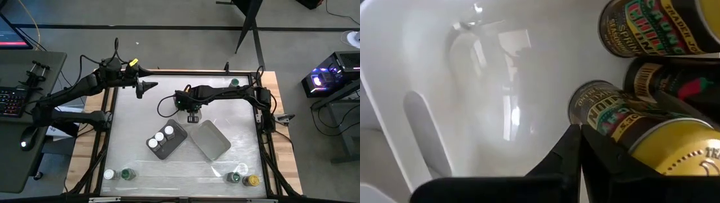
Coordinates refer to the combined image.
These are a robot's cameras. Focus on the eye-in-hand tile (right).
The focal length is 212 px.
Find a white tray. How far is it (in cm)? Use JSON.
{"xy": [427, 56], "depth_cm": 12.3}
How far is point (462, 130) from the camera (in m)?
0.156
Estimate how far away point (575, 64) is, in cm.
17.5
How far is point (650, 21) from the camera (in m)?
0.110
